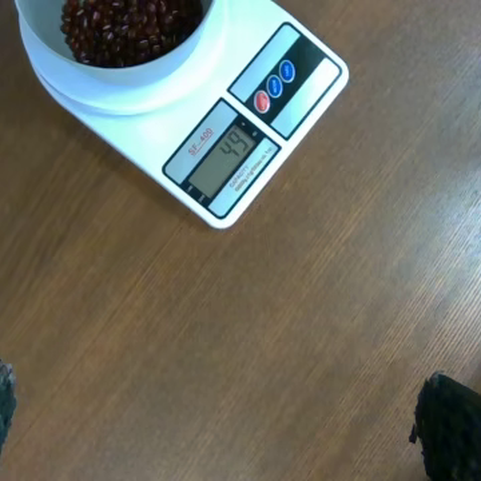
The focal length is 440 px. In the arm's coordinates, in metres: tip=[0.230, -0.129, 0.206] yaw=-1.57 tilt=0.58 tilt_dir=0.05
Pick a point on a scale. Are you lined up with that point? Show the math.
Scale: at (249, 134)
Spot straight below the gripper: (231, 324)
Error right in the image ≈ 0.012 m
Error up in the image ≈ 0.133 m
Image right, in the arm's axes = (cos(yaw), sin(yaw)) = (cos(-1.57), sin(-1.57)) = (0.001, -1.000)
Image up, in the arm's axes = (-sin(yaw), cos(yaw)) = (1.000, 0.001)
Move = error right × image right + error up × image up = 0.012 × (0.001, -1.000) + 0.133 × (1.000, 0.001) = (0.133, -0.012) m
Goal = tip + move = (0.230, -0.129) + (0.133, -0.012) = (0.363, -0.141) m
Length of the move = √(0.133² + (-0.012)²) = 0.134 m
Lined up (within 0.02 m)? 0.134 ≥ 0.02, so no
